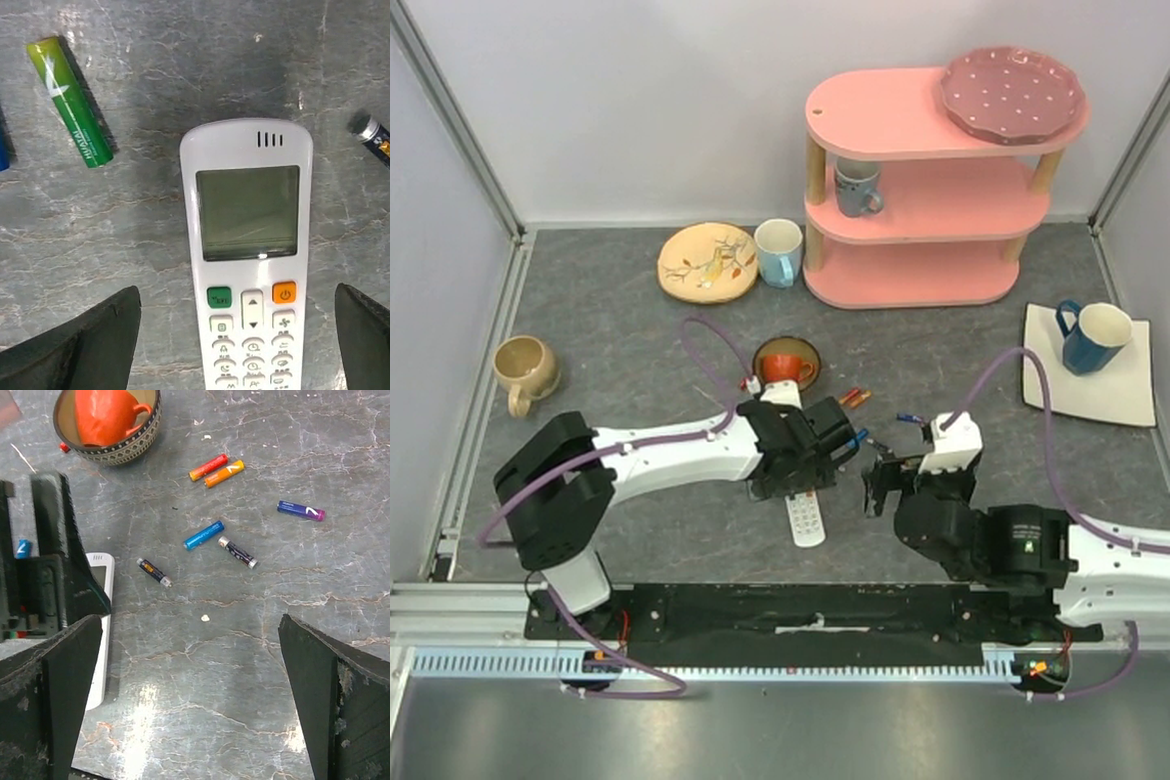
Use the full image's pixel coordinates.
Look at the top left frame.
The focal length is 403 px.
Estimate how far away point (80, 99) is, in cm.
13.4
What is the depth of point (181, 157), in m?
0.136
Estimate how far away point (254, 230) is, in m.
0.151
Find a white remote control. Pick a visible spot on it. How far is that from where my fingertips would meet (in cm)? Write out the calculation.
Where the fingertips would meet: at (235, 299), depth ≈ 14.9 cm
White remote control: at (246, 268), depth ≈ 15.7 cm
Forward = object depth − fingertip depth = 15.7 − 14.9 = 0.8 cm
Right of the fingertips ≈ 0.4 cm
Down from the fingertips ≈ -1.1 cm
Straight-line distance = √(forward² + right² + down²) = √(0.8² + 0.4² + (-1.1)²) = 1.4 cm
